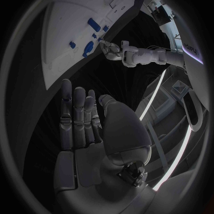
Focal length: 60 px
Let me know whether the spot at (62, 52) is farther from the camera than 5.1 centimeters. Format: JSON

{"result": true}

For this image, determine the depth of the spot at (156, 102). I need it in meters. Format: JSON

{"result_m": 1.953}

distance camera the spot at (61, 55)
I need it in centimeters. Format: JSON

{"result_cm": 11.3}

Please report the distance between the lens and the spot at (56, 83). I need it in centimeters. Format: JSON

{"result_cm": 20.6}

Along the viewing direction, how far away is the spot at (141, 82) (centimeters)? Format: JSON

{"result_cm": 113.5}

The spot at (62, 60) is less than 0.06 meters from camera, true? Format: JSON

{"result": false}

